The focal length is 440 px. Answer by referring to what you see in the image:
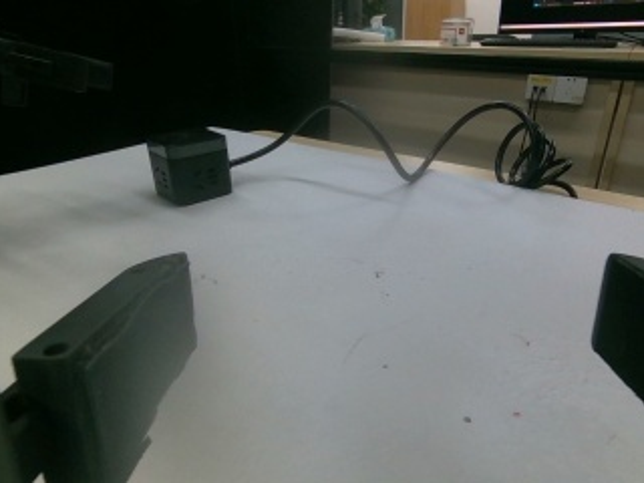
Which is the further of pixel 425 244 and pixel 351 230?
pixel 351 230

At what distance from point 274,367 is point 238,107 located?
3.440 ft

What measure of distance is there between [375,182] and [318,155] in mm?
119

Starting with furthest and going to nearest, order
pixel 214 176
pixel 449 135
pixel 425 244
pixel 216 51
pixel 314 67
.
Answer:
1. pixel 314 67
2. pixel 216 51
3. pixel 449 135
4. pixel 214 176
5. pixel 425 244

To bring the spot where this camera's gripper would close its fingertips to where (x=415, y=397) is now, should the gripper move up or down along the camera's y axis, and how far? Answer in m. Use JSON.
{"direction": "down", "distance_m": 0.064}

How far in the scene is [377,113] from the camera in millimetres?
1741

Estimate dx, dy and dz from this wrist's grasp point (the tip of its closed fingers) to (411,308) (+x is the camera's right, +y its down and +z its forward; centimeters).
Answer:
(3.6, 3.3, 14.3)

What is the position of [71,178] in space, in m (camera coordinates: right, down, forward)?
(-0.278, -0.071, 0.506)

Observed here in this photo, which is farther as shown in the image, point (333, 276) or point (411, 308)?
point (333, 276)

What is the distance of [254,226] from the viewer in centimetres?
36.9

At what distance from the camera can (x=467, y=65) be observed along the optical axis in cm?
145.2

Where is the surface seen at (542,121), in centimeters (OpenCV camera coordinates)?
(71.2, -38.7, 135.9)

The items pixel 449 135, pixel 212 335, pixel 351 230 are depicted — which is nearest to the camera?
pixel 212 335

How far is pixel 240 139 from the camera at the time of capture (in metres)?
0.636

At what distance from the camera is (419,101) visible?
1.608 meters

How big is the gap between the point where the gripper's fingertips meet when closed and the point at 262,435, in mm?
111

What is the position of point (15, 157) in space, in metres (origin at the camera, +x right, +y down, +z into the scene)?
(-0.552, -0.151, 0.827)

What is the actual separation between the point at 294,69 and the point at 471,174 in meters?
0.898

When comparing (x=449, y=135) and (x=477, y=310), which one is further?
(x=449, y=135)

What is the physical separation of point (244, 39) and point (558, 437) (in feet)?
3.882

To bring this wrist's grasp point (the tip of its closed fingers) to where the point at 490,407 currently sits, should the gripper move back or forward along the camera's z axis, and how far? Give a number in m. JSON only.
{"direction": "forward", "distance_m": 0.075}

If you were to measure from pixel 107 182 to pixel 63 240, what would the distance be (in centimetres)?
14.3

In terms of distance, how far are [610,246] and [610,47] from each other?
4.384ft

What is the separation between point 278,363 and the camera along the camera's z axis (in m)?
0.221

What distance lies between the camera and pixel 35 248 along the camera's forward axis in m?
0.348

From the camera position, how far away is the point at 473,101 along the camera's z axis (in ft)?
4.858

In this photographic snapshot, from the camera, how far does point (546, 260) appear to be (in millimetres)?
296
